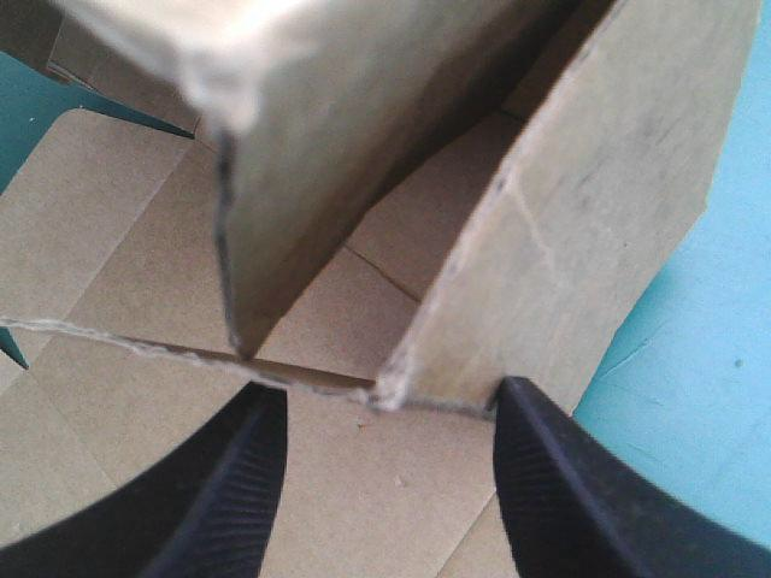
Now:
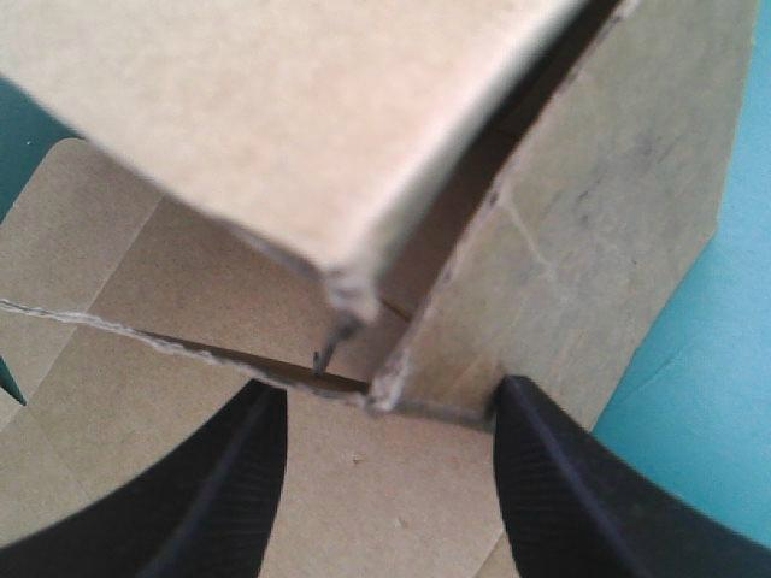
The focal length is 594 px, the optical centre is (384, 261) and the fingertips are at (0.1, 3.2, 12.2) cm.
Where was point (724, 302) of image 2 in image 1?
[691, 295]
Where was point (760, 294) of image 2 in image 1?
[721, 289]
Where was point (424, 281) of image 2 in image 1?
[428, 268]
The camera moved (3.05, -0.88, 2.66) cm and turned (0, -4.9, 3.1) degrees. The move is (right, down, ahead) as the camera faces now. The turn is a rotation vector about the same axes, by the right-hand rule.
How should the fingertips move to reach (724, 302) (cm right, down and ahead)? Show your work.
In image 1: (691, 295)
Lens distortion: small
With the camera's turn undone = (691, 295) rotated by (0, 4.9, -3.1) degrees = (760, 278)
Disparity in x = 760 - 724 = 36 px
Pixels from centre = 760 - 384 = 376 px
Depth = (focal length × move right - pixels from centre × move ahead) / disparity = (594 × 3.05 - 376 × 2.66) / 36 = (1811.7 - 1000.16) / 36 = 811.54 / 36 = 22.5 cm
Right of the camera ≈ 12.7 cm
Down from the camera ≈ 1.6 cm
Offset = (right, down, depth) - fingertips = (12.7, 1.6, 22.5) - (0.1, 3.2, 12.2) = (12.6, -1.6, 10.3) cm
Between the fingers? no
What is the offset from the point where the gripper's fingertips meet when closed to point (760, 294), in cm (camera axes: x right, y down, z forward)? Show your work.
In image 1: (721, 289)
Lens distortion: small
With the camera's turn undone = (721, 289) rotated by (0, 4.9, -3.1) degrees = (793, 270)
Disparity in x = 793 - 760 = 33 px
Pixels from centre = 793 - 384 = 409 px
Depth = (focal length × move right - pixels from centre × move ahead) / disparity = (594 × 3.05 - 409 × 2.66) / 33 = (1811.7 - 1087.94) / 33 = 723.76 / 33 = 21.9 cm
Right of the camera = (x - centre x) × depth / focal length = (760 - 384) × 21.9 / 594 = 13.9 cm
Down from the camera = (y - centre y) × depth / focal length = (294 - 261) × 21.9 / 594 = 1.2 cm
Offset = (right, down, depth) - fingertips = (13.9, 1.2, 21.9) - (0.1, 3.2, 12.2) = (13.8, -2.0, 9.7) cm
Between the fingers? no
